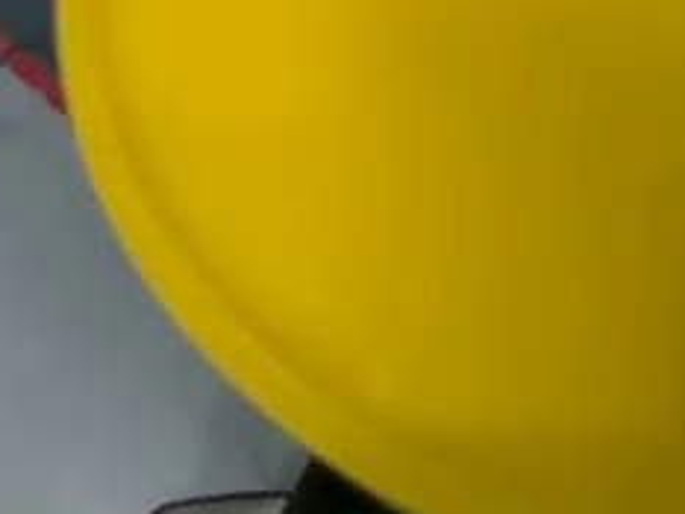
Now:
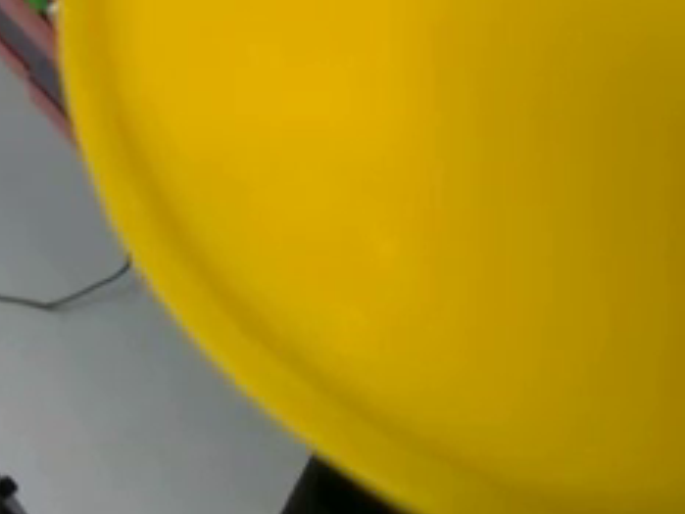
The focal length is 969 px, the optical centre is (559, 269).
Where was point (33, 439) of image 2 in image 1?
out of view
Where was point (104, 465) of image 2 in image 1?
out of view
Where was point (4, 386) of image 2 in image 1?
out of view
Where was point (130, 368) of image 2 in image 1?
out of view
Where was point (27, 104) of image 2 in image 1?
out of view
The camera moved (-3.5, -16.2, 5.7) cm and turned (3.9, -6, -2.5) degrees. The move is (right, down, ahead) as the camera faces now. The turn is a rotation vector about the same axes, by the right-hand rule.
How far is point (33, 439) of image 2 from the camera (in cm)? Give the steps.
Same point in image 1: out of view, so can't triangulate
Estimated depth ≈ 133.3 cm
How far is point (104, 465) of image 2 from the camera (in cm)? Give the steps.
Same point in image 1: out of view, so can't triangulate
Estimated depth ≈ 130.5 cm
